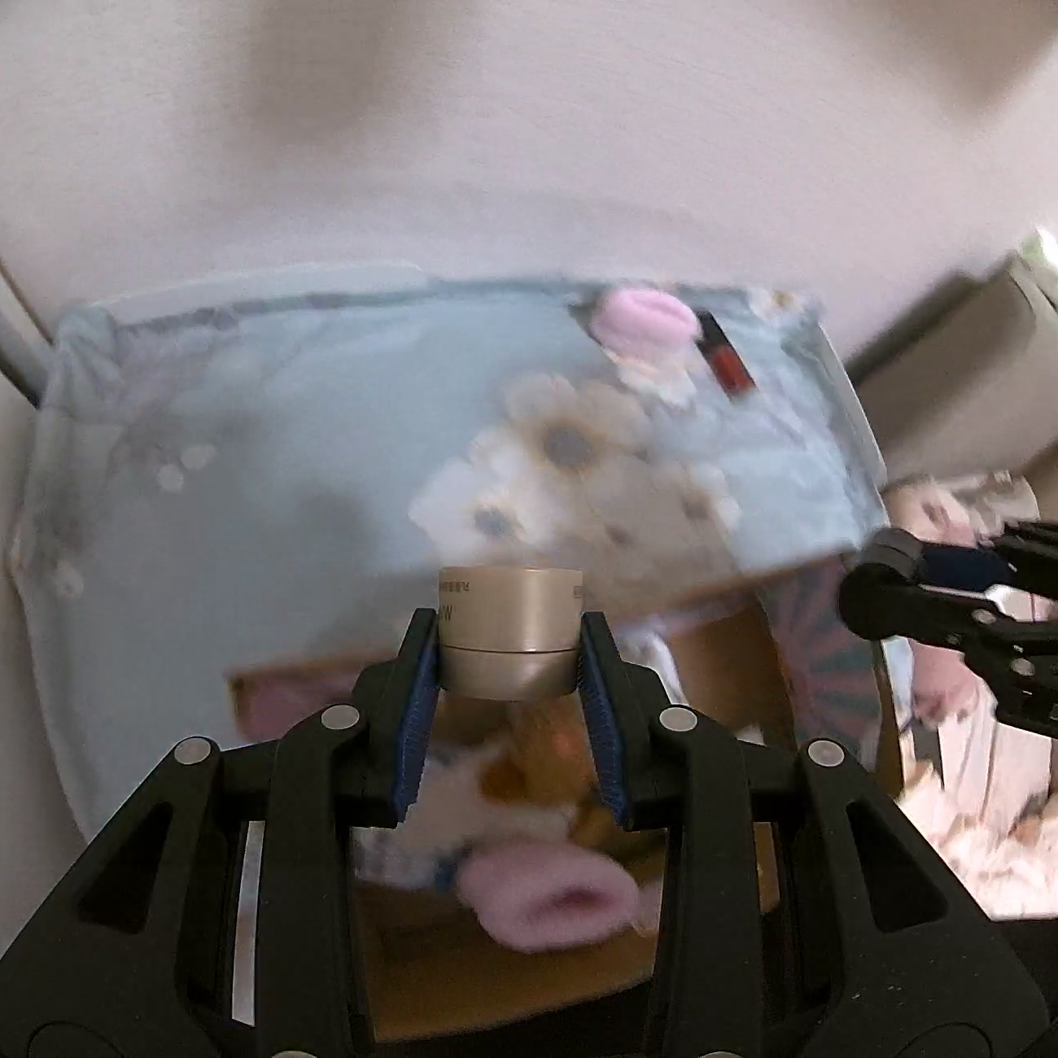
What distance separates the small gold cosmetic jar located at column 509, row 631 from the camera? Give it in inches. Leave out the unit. 4.1
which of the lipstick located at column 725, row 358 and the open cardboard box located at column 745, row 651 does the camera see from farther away lipstick
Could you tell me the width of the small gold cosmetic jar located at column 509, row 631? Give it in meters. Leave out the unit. 0.031
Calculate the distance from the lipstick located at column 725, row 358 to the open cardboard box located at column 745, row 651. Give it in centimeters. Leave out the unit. 25.2
